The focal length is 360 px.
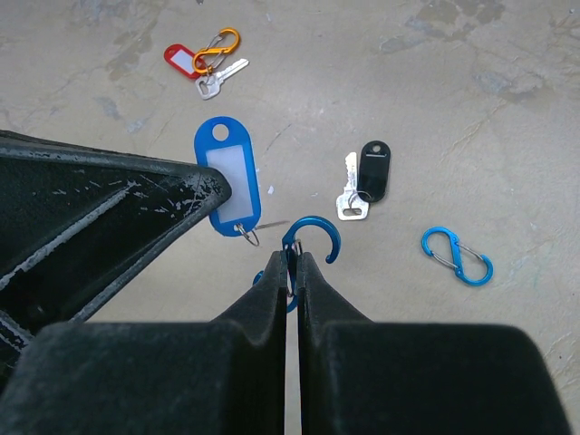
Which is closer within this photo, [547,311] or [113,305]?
[547,311]

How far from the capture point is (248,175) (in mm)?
142

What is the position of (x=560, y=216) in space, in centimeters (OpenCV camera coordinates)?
(17.8, -0.4, 23.6)

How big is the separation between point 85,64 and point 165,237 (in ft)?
1.12

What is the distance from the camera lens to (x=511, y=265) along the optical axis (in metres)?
0.24

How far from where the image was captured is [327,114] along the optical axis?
28.9 cm

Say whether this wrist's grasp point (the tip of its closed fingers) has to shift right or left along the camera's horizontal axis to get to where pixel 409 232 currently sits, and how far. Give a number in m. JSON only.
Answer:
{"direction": "right", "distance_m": 0.084}

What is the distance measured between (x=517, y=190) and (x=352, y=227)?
0.385 ft

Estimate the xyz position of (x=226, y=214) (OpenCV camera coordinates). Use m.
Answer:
(-0.028, -0.003, 0.142)

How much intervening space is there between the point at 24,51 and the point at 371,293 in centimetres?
45.3

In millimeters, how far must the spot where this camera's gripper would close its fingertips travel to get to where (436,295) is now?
148

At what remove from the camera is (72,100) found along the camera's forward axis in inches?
14.41

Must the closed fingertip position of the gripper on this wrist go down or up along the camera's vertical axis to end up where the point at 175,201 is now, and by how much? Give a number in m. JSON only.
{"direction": "up", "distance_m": 0.023}

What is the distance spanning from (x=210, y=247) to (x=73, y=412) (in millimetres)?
279

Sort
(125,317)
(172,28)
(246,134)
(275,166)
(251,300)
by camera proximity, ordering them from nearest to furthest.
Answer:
(251,300) → (246,134) → (275,166) → (125,317) → (172,28)

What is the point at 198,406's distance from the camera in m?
0.03

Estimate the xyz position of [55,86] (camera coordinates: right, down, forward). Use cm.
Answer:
(-25.6, -14.5, 37.5)

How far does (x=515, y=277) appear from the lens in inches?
9.43

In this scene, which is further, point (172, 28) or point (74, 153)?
point (172, 28)

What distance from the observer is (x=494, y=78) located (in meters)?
0.26

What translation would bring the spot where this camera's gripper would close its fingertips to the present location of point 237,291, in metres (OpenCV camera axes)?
(-0.047, 0.041, 0.143)

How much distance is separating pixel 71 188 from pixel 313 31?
259 mm

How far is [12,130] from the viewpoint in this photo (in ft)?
1.26

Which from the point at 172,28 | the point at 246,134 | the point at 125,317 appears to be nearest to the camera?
the point at 246,134

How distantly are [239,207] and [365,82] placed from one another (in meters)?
0.19

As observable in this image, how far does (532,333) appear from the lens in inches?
9.18

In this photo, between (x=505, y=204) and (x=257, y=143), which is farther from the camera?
(x=257, y=143)
